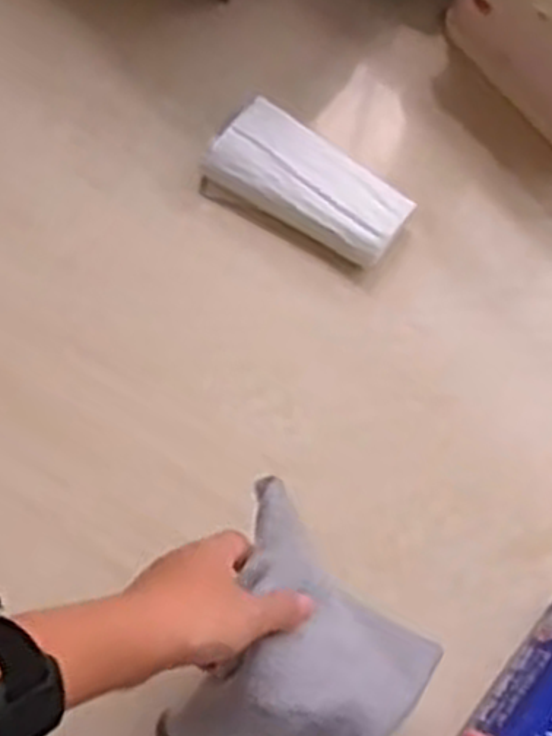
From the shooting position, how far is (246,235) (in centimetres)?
76.8

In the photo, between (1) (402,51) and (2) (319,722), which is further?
(1) (402,51)

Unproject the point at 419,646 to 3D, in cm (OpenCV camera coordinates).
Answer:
(7.8, 15.0, 63.8)

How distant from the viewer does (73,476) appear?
2.349 ft

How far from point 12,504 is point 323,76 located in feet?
1.165

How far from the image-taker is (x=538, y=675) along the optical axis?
25.69 inches

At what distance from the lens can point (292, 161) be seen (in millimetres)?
749

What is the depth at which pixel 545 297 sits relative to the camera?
0.767m

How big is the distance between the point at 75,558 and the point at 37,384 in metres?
0.112

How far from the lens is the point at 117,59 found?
802mm

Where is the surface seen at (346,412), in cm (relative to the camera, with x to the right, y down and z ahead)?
(4.4, 2.8, 73.9)

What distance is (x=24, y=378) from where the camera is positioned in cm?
73.2

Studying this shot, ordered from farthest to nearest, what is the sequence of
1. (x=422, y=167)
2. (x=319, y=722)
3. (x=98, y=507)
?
(x=422, y=167) → (x=98, y=507) → (x=319, y=722)

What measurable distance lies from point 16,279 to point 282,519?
0.833ft

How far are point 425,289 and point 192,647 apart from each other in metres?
0.332

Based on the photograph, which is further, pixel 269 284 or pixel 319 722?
pixel 269 284

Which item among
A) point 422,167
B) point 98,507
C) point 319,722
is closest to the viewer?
point 319,722

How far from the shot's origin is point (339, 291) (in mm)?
761

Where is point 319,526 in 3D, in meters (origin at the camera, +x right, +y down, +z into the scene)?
(0.026, 0.097, 0.719)

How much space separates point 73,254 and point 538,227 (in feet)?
1.008

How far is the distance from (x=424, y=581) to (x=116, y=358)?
0.234 metres

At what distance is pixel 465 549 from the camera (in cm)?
71.7
